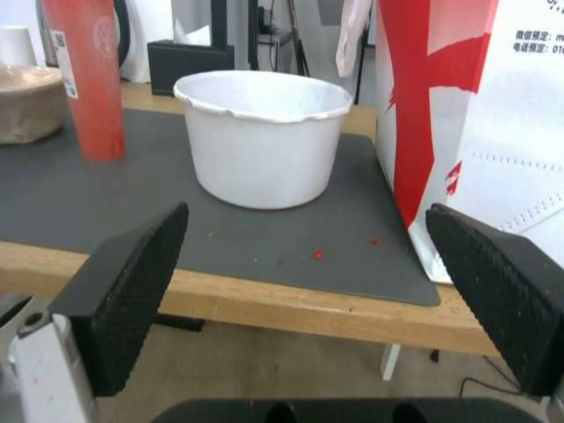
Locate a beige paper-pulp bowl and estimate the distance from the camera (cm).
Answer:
(26,102), 40.5 cm

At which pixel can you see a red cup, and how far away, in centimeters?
(85, 76), 36.5 centimeters

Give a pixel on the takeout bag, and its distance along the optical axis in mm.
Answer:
[476,118], 204 mm

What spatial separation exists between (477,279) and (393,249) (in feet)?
0.67

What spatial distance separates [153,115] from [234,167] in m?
0.38

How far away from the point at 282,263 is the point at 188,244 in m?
0.10

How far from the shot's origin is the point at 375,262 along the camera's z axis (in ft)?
0.91

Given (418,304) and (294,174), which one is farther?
(294,174)

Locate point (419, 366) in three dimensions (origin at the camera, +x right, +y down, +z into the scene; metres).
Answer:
(0.569, 0.486, 1.184)

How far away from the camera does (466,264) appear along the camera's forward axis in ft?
0.33

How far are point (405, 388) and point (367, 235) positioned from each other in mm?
1012

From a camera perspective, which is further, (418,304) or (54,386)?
(418,304)

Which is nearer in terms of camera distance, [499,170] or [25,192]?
[499,170]

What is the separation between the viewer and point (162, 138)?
502 millimetres

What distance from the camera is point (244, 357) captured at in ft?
3.79

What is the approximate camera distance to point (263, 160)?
0.996 ft

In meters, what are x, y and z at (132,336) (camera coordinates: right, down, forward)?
(-0.041, 0.026, 0.077)

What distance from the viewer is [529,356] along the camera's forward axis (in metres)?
0.08

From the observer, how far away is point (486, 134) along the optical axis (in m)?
0.21

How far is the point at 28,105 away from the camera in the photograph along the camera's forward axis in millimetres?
409

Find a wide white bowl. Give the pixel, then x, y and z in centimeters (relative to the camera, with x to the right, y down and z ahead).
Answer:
[265, 138], at (-1.8, -5.5, 29.0)
